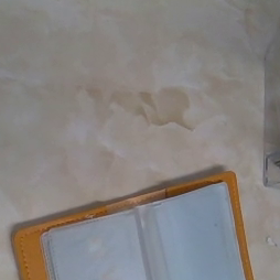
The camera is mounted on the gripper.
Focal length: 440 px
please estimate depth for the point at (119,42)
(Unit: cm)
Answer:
About 27.6 cm.
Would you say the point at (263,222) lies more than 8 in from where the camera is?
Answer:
Yes.
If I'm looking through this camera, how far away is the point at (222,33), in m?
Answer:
About 0.326 m.
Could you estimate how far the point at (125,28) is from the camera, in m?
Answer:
That's 0.280 m.
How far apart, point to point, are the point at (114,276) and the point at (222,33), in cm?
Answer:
That's roughly 19.0 cm.
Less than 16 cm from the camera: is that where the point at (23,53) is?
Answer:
No.
